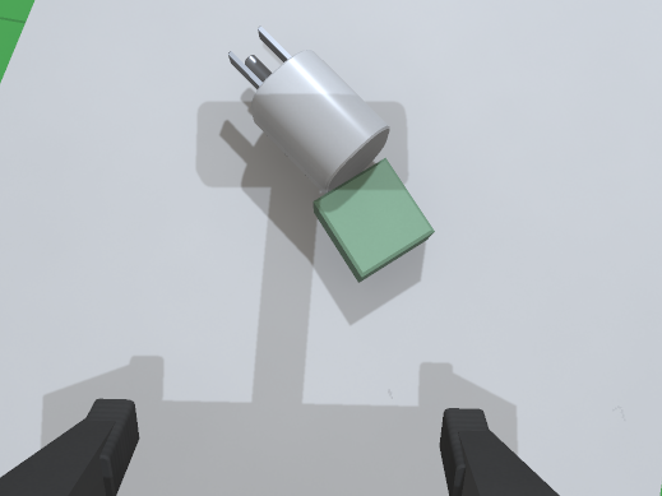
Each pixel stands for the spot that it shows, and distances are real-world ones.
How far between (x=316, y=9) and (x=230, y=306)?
0.367ft

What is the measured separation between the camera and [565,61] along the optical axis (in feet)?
0.737

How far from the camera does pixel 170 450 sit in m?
0.201

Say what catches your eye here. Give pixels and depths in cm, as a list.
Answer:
- block [373,219]: 19.6 cm
- plug [313,115]: 18.5 cm

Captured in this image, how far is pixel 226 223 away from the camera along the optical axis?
21.3 centimetres

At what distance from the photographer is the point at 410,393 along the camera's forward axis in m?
0.205

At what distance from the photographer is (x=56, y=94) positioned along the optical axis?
0.220 meters

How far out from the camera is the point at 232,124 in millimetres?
219

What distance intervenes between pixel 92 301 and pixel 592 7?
0.677 feet

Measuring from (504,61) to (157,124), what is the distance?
0.126m

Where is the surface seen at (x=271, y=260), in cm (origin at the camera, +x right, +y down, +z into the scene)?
(-2.0, 0.4, 21.1)

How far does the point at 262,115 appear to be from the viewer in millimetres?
193

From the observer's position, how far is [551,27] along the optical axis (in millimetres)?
227

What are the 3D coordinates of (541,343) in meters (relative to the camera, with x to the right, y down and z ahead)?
(0.070, 0.032, 0.208)

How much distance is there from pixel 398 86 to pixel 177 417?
5.32 inches
